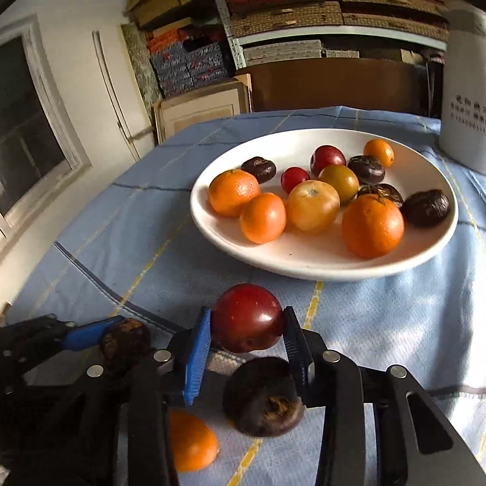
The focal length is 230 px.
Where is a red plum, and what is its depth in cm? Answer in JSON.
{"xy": [246, 318], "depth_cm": 11.5}
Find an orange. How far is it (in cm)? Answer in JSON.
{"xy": [190, 441], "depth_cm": 7.9}
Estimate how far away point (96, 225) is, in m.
0.31
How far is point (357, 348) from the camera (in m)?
0.12
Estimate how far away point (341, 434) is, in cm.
4.3
